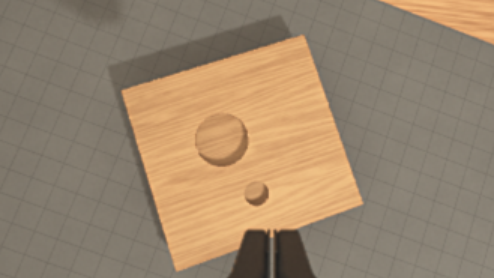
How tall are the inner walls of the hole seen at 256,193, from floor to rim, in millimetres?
7 mm

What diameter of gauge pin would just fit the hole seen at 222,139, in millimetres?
36 mm

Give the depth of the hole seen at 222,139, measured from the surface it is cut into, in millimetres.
8 mm

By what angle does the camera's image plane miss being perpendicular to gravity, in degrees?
3°

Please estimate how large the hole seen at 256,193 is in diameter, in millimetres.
17 mm

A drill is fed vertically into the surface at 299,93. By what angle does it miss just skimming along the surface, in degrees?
90°

